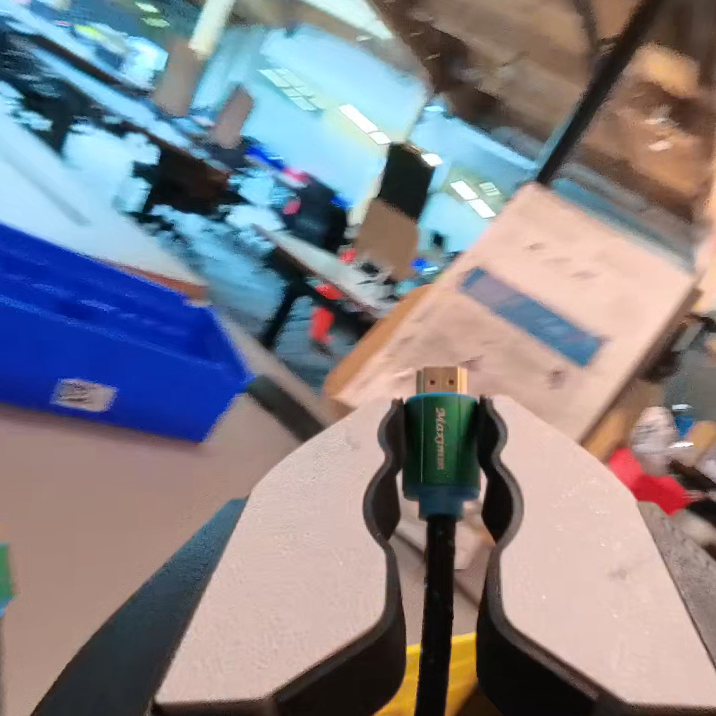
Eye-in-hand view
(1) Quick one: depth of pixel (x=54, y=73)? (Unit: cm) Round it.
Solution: 362 centimetres
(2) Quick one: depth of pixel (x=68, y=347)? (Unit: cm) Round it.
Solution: 55 centimetres
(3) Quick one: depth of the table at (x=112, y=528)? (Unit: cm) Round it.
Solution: 47 centimetres
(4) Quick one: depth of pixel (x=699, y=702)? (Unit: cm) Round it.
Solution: 5 centimetres
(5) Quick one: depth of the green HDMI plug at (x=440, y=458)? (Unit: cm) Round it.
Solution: 13 centimetres
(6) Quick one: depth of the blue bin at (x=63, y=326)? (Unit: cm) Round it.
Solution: 54 centimetres
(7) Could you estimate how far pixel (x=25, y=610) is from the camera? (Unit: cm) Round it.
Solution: 36 centimetres
